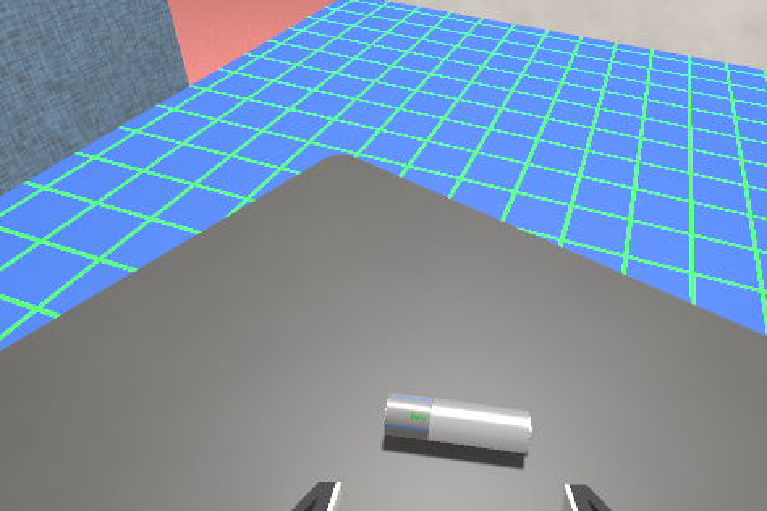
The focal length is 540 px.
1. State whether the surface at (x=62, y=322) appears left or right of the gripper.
left
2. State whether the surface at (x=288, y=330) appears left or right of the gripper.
left
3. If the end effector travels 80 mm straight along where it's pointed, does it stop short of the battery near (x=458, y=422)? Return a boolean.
false
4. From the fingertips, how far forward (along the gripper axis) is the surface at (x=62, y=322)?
approximately 3.2 in
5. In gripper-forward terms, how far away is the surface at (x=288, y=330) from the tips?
approximately 3.3 in
